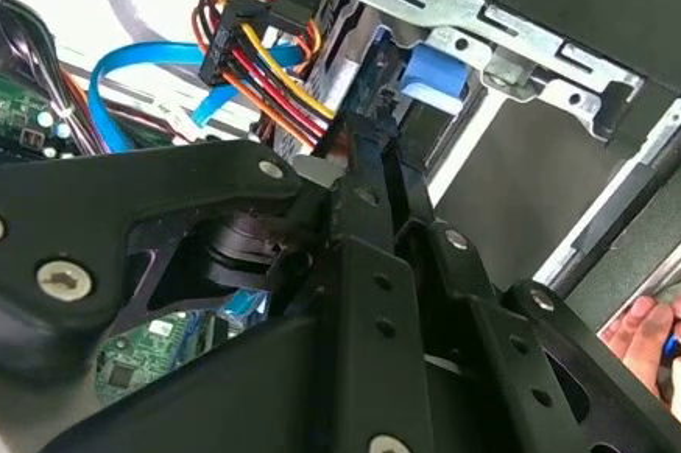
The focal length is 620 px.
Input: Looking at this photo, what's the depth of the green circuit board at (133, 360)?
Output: Approx. 408 millimetres
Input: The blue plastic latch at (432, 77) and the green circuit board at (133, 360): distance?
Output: Approx. 326 millimetres
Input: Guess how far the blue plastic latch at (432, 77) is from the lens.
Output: Approx. 159 millimetres
